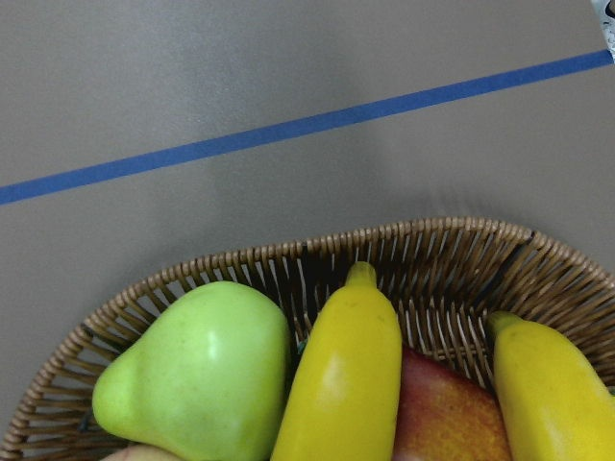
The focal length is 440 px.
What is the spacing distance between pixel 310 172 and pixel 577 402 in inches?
6.35

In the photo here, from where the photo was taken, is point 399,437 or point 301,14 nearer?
point 399,437

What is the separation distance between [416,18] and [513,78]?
0.067 metres

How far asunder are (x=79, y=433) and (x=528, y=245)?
223mm

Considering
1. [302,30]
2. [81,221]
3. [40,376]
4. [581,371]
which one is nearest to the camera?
[581,371]

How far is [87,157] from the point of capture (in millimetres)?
244

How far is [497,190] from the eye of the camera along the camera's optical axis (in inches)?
9.83

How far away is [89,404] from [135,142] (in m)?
0.136

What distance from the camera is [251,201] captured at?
0.799 ft

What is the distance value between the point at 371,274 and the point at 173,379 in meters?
0.092

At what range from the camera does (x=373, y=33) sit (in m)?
0.261

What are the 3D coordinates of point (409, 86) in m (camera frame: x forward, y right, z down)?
(0.257, 0.059, -0.082)

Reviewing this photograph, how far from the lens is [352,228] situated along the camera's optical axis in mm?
244

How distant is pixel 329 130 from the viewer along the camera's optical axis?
251 mm

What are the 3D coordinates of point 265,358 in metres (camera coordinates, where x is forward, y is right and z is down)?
(0.163, -0.015, 0.048)

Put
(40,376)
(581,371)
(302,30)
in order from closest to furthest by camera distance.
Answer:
(581,371) < (40,376) < (302,30)

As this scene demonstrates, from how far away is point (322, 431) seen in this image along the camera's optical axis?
0.423ft

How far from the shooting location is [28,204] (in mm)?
238

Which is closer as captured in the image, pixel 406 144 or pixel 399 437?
pixel 399 437

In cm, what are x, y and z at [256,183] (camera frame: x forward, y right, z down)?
(24.5, -2.9, -2.5)

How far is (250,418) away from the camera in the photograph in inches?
6.13

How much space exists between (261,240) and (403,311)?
0.083 meters
